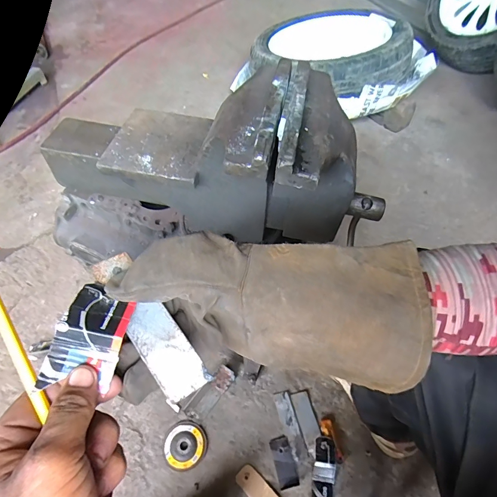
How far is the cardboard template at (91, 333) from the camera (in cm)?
23.8
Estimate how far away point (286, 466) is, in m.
0.654
